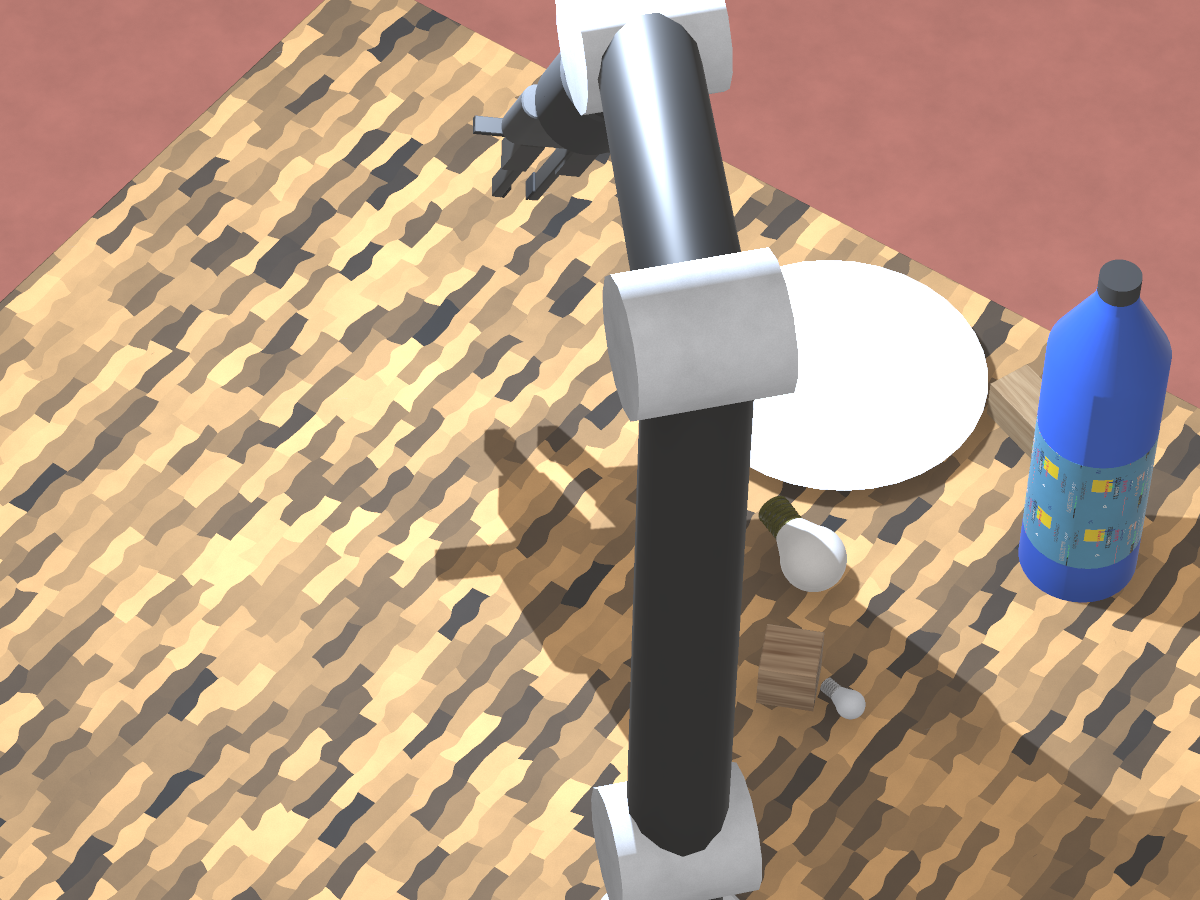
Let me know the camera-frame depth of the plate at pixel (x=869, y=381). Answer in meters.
I'd say 3.51 meters.
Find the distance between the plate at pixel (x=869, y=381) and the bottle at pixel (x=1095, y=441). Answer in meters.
0.31 meters or so.
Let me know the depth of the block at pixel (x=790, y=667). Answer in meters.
Somewhere near 3.28 meters.
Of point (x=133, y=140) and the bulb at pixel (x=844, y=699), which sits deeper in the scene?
Point (x=133, y=140) lies farther out.
